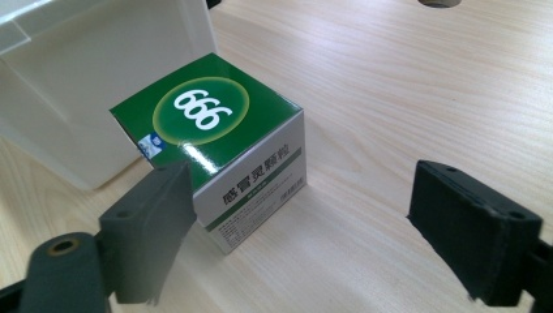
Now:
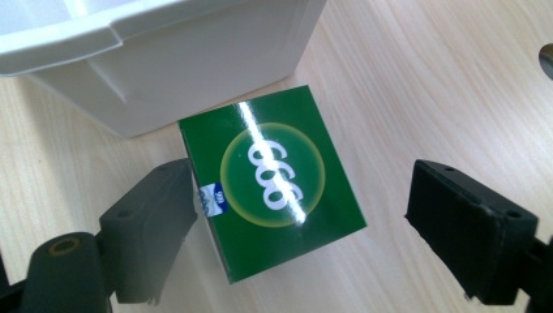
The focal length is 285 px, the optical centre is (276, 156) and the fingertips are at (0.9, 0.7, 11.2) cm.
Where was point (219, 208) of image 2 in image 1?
[158, 148]
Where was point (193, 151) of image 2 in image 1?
[126, 121]
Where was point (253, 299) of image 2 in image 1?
[263, 279]
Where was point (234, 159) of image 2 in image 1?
[163, 112]
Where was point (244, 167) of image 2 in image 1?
[173, 113]
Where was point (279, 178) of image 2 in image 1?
[206, 108]
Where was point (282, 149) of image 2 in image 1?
[204, 91]
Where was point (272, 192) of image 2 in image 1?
[203, 119]
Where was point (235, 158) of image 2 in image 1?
[164, 111]
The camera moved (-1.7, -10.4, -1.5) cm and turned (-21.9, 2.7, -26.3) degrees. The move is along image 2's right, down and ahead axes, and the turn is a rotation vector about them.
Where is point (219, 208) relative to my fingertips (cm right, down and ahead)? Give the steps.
Same point in image 1: (158, 148)
Lens distortion: small
Without the rotation = (158, 148) rotated by (21.9, -2.7, 26.3) degrees = (171, -31)
Disparity in y = -31 - 208 = -239 px
Pixels from centre = -31 - 156 = -187 px
Depth = (focal length × move down - pixels from centre × move ahead) / disparity = (285 × (-10.4) - (-187) × (-1.5)) / (-239) = (-2964 - 280.5) / (-239) = -3244.5 / (-239) = 13.6 cm
Right of the camera = (x - centre x) × depth / focal length = (219 - 276) × 13.6 / 285 = -2.7 cm
Down from the camera = (y - centre y) × depth / focal length = (208 - 156) × 13.6 / 285 = 2.5 cm
From the fingertips = (right, down, depth) - fingertips = (-2.7, 2.5, 13.6) - (0.9, 0.7, 11.2) = (-3.6, 1.8, 2.4) cm
If I closed now, would that point be between the fingertips? no
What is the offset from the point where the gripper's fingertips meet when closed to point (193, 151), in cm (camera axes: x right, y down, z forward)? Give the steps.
Same point in image 1: (126, 121)
Lens distortion: small
Without the rotation = (126, 121) rotated by (21.9, -2.7, 26.3) degrees = (144, -86)
Disparity in y = -86 - 151 = -237 px
Pixels from centre = -86 - 156 = -242 px
Depth = (focal length × move down - pixels from centre × move ahead) / disparity = (285 × (-10.4) - (-242) × (-1.5)) / (-237) = (-2964 - 363) / (-237) = -3327 / (-237) = 14.0 cm
Right of the camera = (x - centre x) × depth / focal length = (193 - 276) × 14.0 / 285 = -4.1 cm
Down from the camera = (y - centre y) × depth / focal length = (151 - 156) × 14.0 / 285 = -0.2 cm
From the fingertips = (right, down, depth) - fingertips = (-4.1, -0.2, 14.0) - (0.9, 0.7, 11.2) = (-5.0, -0.9, 2.8) cm
If I closed now, would that point be between the fingertips? no
